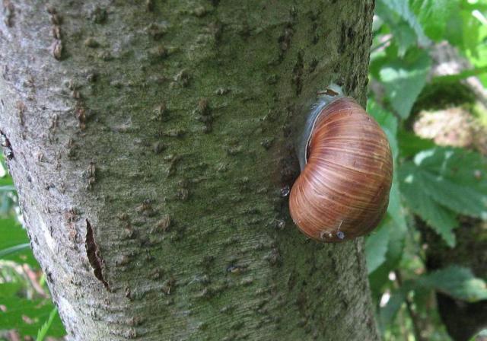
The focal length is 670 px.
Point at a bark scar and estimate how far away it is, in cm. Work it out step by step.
Pixel: (94, 255)
Edges: (86, 219), (107, 289)
Size in pixels = sqrt((107 - 86)^2 + (289 - 219)^2) = 73 px
True size: about 2.0 cm
Distance = focal length * true size / size in pixels = 670 * 2.0 / 73 = 18.4 cm
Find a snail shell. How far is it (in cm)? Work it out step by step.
Pixel: (342, 174)
Edges: (332, 241), (351, 98)
Size in pixels = sqrt((351 - 332)^2 + (241 - 98)^2) = 144 px
True size: about 4.0 cm
Distance = focal length * true size / size in pixels = 670 * 4.0 / 144 = 18.6 cm
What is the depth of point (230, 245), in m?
0.193
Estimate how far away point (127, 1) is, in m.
0.158
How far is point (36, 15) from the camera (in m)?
0.158
